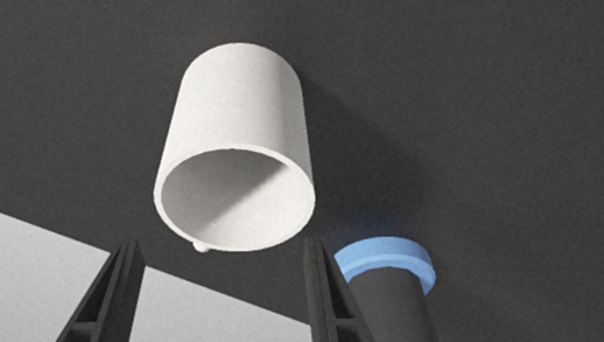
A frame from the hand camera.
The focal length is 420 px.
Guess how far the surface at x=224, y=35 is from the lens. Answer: 22.8 centimetres.
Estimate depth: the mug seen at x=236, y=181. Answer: 25.4 centimetres.
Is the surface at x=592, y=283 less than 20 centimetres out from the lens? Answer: No.
